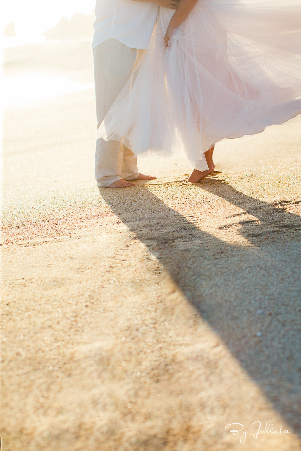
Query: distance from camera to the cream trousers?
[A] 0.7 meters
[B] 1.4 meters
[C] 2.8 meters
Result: C
